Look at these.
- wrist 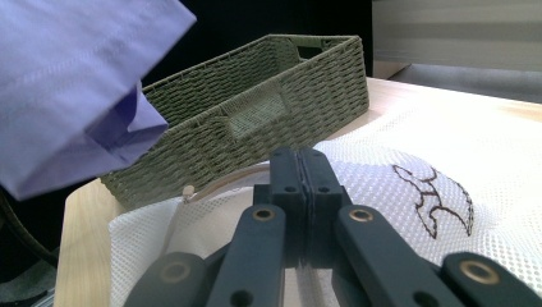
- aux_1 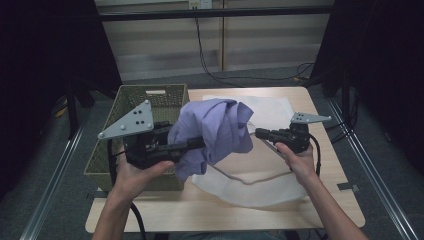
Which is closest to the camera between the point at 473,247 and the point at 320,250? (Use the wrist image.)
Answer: The point at 320,250.
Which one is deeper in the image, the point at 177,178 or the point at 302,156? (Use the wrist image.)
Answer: The point at 177,178.
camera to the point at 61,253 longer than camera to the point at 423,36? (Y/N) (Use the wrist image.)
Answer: N.
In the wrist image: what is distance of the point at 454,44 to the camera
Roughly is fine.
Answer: Approximately 130 cm.
